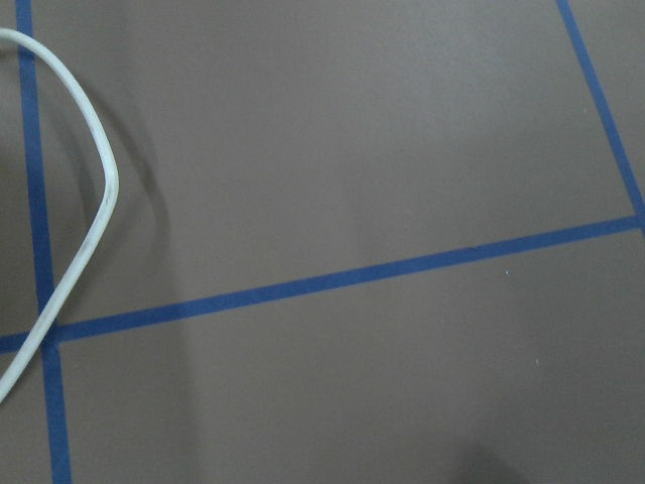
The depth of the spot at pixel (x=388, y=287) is 266 millimetres.
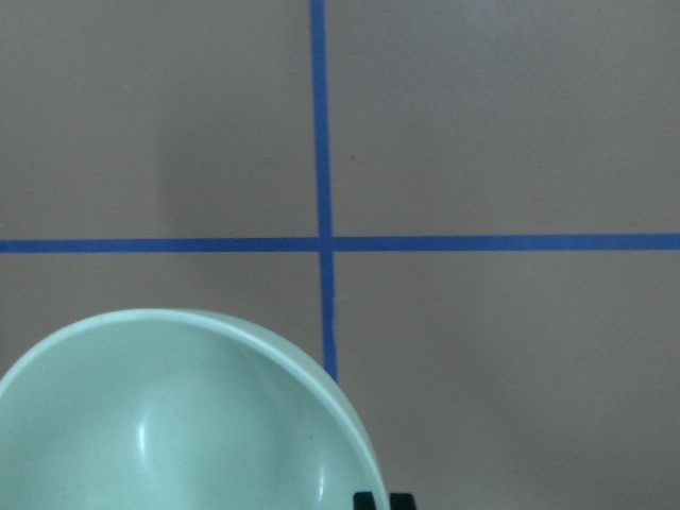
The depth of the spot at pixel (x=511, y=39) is 303 millimetres.
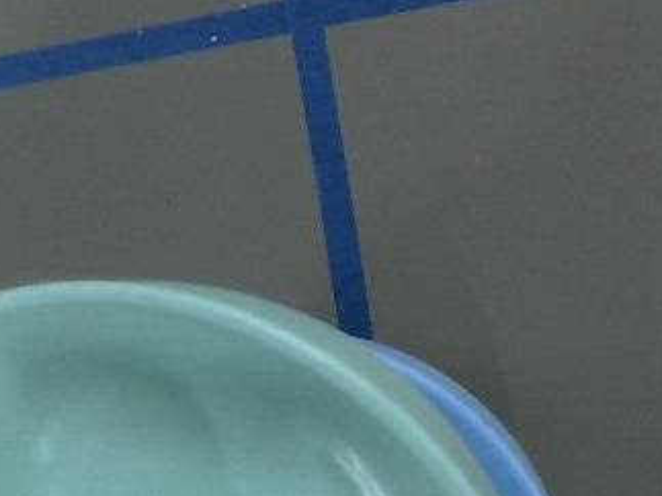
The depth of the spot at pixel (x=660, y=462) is 254 millimetres.
